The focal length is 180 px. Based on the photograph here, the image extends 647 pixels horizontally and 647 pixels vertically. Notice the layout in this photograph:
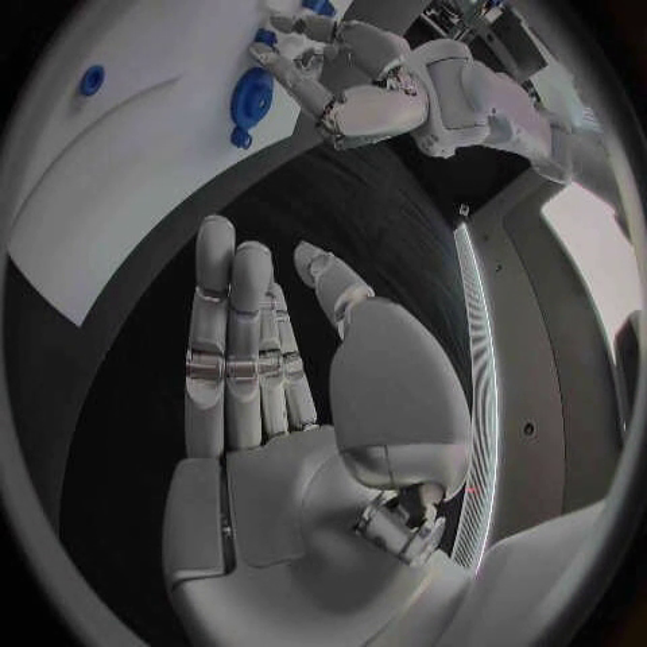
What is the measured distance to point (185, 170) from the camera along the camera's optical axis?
0.12 metres

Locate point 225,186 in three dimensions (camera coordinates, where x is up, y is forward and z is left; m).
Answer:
(0.161, 0.219, 0.136)

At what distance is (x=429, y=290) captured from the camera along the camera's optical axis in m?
1.25

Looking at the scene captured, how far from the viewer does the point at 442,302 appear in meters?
1.30

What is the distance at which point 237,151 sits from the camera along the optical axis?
17.9 cm

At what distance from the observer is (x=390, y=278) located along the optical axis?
3.405 ft

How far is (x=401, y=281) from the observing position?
1.09 meters

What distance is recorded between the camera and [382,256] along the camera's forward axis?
105.0 cm

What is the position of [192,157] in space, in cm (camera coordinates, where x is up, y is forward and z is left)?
(12.9, 12.2, 12.2)

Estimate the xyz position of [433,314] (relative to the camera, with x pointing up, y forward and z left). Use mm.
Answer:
(45, 1195, -866)

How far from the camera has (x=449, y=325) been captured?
129.8 centimetres

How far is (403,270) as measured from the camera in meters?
1.14
